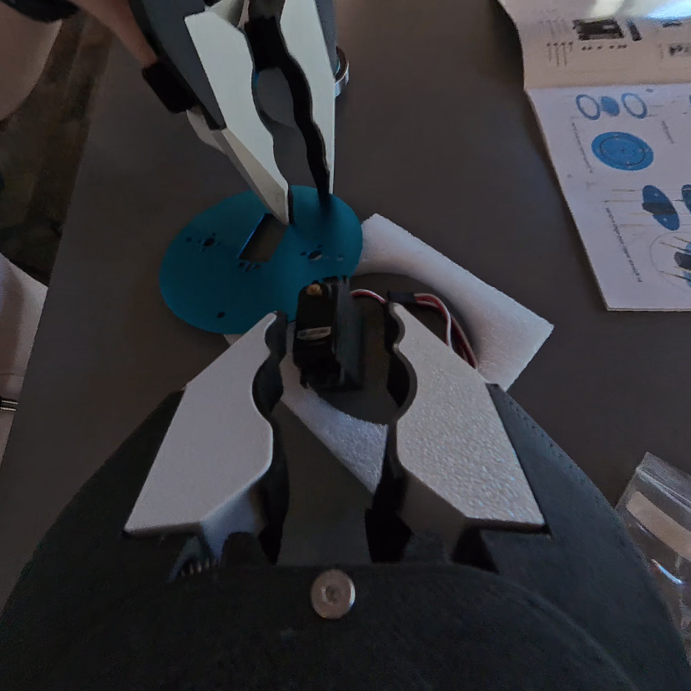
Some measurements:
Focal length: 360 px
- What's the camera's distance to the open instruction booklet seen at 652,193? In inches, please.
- 9.2 inches
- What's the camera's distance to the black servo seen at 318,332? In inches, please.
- 6.1 inches
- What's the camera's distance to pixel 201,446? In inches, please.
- 3.0 inches
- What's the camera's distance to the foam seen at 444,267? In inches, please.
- 8.0 inches
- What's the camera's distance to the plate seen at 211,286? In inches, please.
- 7.8 inches
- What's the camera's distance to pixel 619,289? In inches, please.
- 7.9 inches
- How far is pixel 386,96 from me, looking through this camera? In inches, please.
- 11.4 inches
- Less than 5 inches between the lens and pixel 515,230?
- No
